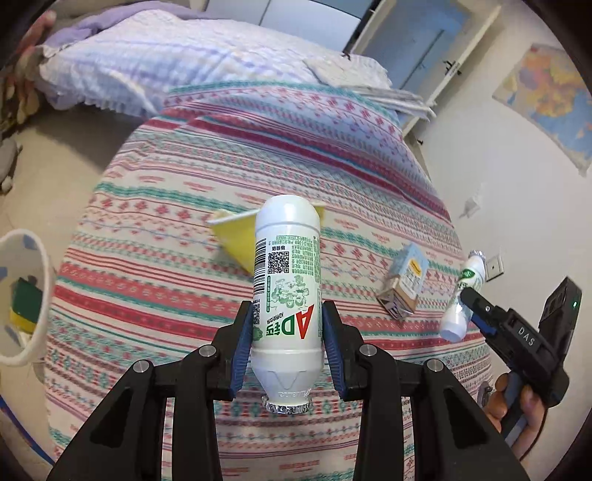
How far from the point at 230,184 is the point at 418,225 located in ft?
1.238

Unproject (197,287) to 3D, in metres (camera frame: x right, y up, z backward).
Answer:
(-0.090, -0.037, -0.205)

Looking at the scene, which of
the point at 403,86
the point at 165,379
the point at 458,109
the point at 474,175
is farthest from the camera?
the point at 403,86

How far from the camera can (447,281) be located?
0.375m

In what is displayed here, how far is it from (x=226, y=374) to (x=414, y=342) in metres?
0.302

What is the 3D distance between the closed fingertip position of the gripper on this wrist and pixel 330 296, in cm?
13.8

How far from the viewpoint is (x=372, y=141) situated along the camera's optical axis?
1.080 ft

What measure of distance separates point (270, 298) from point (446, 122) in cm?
207.5

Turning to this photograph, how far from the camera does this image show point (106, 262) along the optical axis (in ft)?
0.583

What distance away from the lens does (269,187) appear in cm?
30.7

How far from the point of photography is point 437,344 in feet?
0.937

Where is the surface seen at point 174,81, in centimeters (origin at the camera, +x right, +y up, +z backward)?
(-24.3, 35.5, -33.7)

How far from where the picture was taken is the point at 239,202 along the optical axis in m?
0.275

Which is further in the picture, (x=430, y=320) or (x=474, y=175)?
(x=474, y=175)

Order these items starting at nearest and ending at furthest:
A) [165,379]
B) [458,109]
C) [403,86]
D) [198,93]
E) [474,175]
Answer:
1. [165,379]
2. [198,93]
3. [474,175]
4. [458,109]
5. [403,86]

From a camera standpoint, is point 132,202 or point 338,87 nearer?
point 132,202

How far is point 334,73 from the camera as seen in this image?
0.368 metres

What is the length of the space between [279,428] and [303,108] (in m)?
0.405

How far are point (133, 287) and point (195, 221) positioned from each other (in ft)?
0.334

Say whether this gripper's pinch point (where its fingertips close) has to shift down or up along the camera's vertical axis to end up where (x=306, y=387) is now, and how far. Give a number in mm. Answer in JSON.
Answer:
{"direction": "down", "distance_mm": 30}

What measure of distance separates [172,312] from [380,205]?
376mm

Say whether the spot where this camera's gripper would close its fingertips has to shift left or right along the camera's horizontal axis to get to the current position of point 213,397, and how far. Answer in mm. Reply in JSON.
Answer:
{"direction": "left", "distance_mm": 25}

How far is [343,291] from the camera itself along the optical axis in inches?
10.56

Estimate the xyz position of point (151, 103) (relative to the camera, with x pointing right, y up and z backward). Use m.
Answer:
(-0.313, 0.332, -0.364)

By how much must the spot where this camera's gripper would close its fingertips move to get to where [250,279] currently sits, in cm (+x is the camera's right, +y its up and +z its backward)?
(-4.0, 0.3, -10.0)

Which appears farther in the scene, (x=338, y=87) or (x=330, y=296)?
(x=338, y=87)

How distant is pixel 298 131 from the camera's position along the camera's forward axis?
1.066 feet
